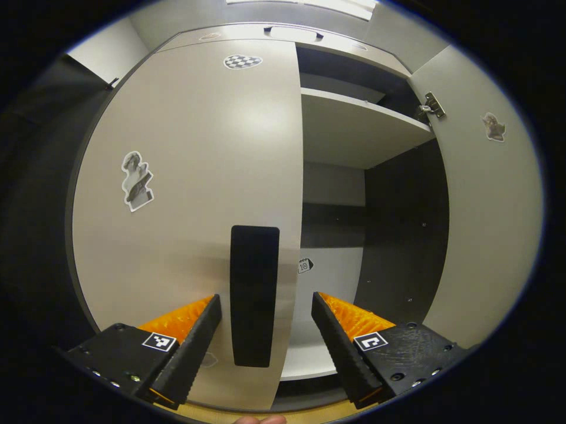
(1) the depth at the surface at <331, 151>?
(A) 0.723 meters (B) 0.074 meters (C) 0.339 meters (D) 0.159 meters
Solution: (C)
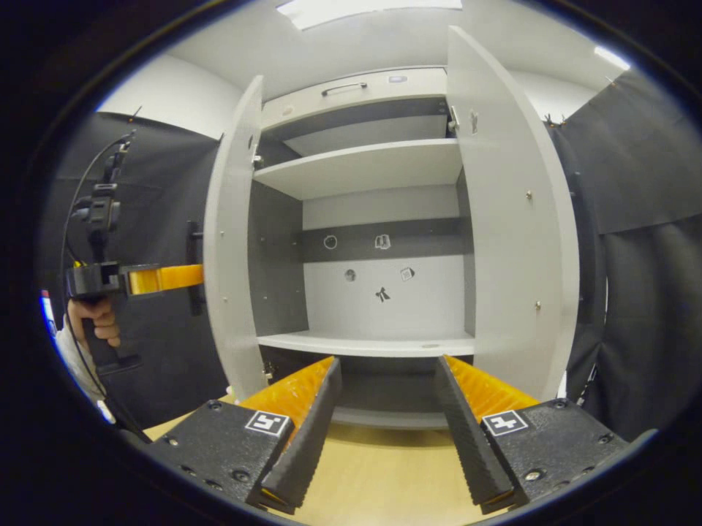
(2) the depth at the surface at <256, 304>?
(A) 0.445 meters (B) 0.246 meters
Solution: (A)
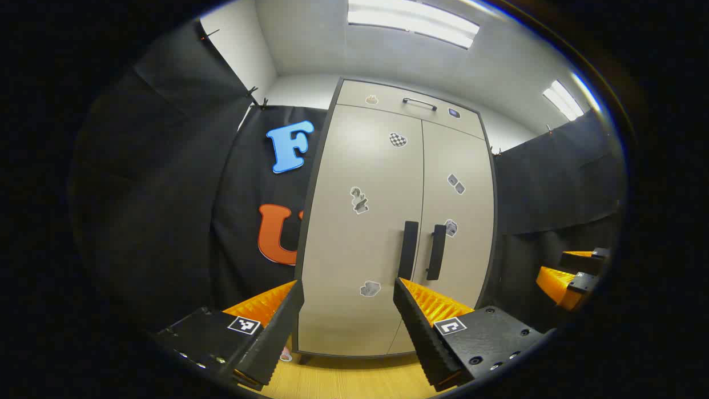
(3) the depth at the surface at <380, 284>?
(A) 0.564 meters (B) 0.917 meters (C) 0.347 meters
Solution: (C)
